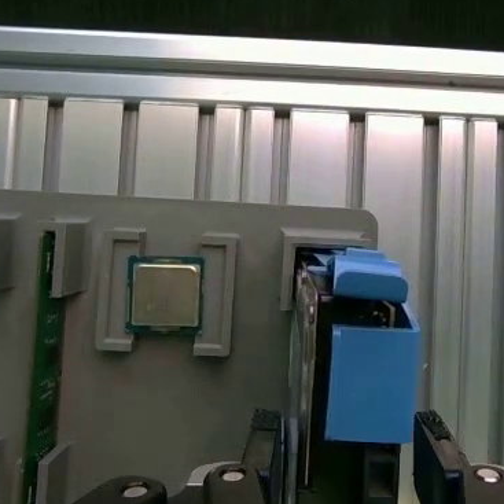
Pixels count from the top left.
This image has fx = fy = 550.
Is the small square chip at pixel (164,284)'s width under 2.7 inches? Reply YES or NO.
YES.
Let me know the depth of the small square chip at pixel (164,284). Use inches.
10 inches.
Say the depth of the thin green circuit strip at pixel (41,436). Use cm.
25 centimeters.
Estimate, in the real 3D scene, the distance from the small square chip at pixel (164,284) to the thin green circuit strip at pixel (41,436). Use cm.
9 centimeters.
